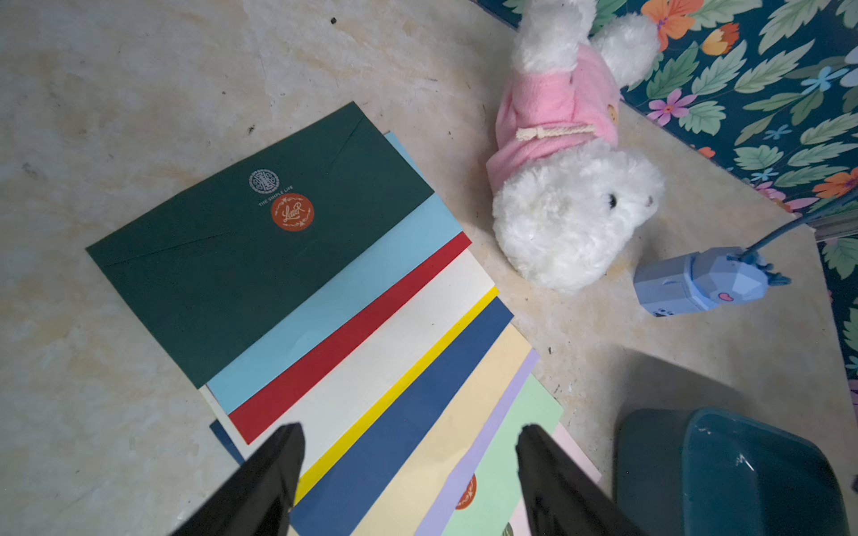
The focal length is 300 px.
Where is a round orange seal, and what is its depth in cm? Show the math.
Location: (292, 212)
Edge pixels: (292, 193), (292, 231)
Apparent span = 231 - 193 = 38 px
Real span ≈ 3.0 cm
Depth = focal length × real span / apparent span = 300 × 3.0 / 38 = 23.7 cm
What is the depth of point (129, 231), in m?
0.198
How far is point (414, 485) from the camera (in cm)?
22.1
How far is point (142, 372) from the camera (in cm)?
18.4
